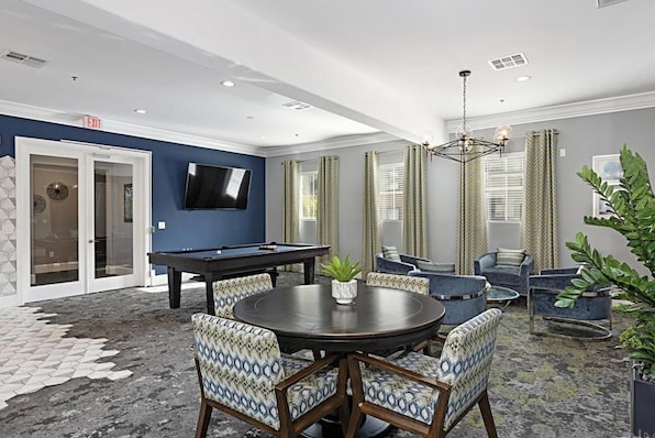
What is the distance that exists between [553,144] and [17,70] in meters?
7.11

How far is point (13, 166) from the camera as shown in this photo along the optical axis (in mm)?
5886

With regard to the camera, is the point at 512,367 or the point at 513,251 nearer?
the point at 512,367

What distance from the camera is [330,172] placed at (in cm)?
868

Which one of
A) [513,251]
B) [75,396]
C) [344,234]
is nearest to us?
[75,396]

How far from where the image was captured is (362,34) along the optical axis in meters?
3.63

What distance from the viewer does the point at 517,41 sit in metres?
3.75

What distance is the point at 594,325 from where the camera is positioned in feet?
15.8

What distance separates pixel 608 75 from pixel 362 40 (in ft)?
10.4

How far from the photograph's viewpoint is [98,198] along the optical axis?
22.7 feet

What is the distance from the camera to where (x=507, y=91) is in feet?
17.4

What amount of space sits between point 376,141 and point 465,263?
2994mm

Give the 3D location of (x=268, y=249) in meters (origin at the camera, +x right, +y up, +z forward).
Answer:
(-0.96, -0.49, 6.47)

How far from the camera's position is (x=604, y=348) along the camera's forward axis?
402 centimetres

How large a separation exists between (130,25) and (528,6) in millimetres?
2926

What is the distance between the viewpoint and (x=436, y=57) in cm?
415

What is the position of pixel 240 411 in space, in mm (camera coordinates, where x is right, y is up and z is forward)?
(-432, -948, 1972)

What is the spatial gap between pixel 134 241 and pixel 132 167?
138cm

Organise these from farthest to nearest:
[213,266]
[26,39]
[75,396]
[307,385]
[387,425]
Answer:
[213,266] > [26,39] > [75,396] > [387,425] > [307,385]

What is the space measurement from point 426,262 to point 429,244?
1316mm

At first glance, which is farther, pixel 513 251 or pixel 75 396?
pixel 513 251

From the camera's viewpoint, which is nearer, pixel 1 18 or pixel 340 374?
pixel 340 374

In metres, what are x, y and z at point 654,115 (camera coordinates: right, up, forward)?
(4.48, 1.42, 5.37)
